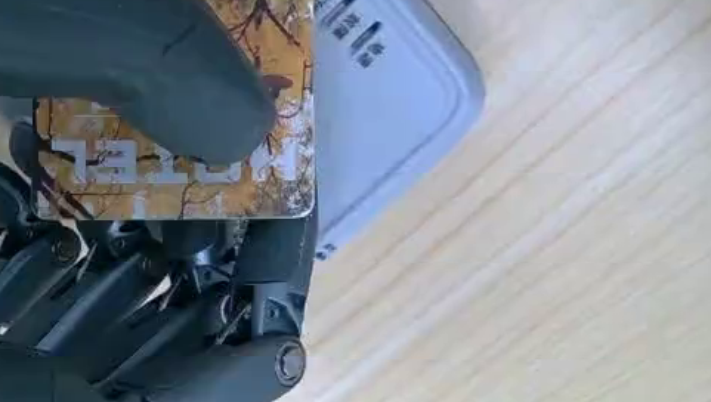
Please tell me the depth of the spot at (342, 49) as seen from the camera. (in millimeters) Just the number.

143

Please tell me the depth of the spot at (272, 250) as seen from the camera. (in millimeters) Just the number.

126

Please tell me the depth of the spot at (484, 319) as seen from the camera. (in millimeters) Just the number.

203

